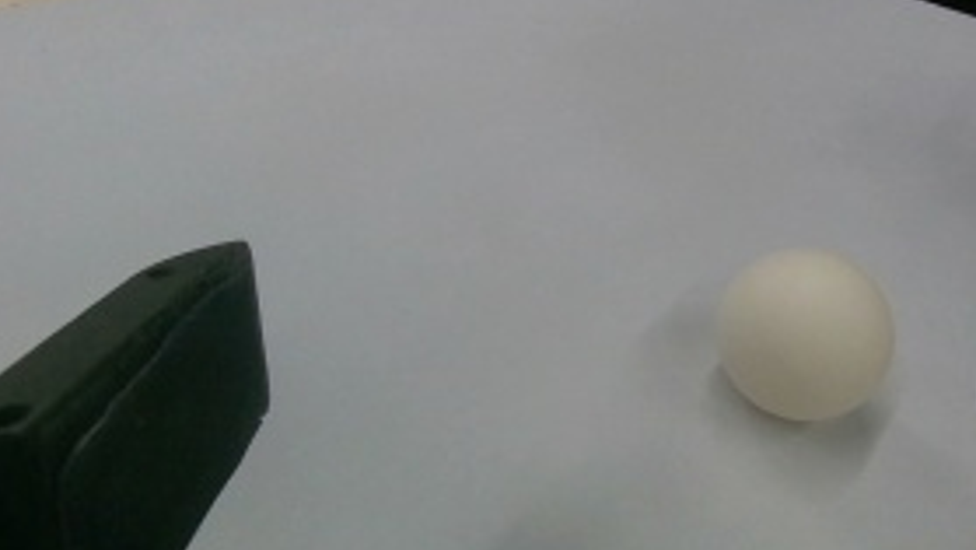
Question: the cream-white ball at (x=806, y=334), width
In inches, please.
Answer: roughly 1.5 in

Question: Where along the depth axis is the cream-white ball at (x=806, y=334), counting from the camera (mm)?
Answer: 163 mm or so.

